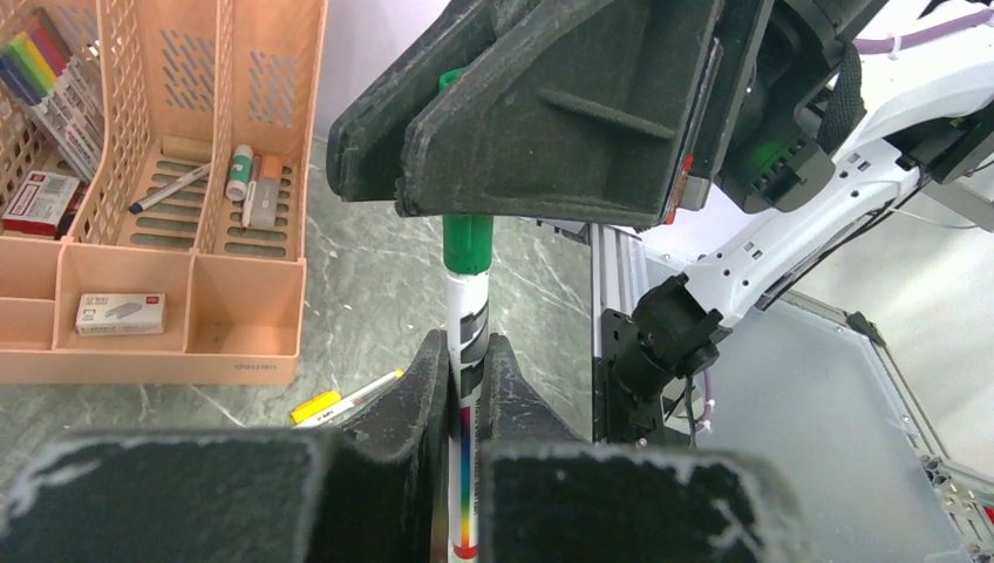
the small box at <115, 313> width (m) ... 0.032
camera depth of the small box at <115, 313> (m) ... 0.383
